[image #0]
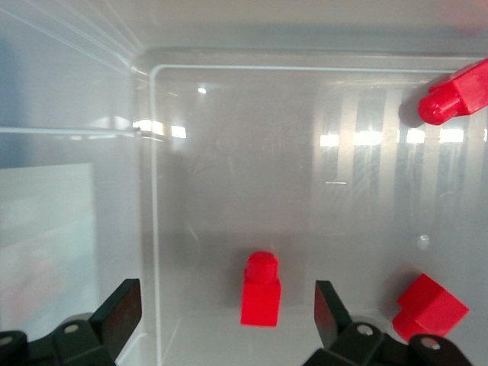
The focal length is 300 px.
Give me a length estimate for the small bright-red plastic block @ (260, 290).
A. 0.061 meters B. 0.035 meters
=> A.
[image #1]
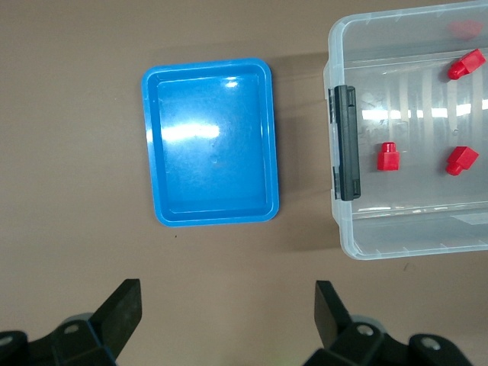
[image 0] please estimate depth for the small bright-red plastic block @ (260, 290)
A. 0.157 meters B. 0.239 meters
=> B.
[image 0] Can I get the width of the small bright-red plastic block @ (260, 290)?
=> 0.031 meters
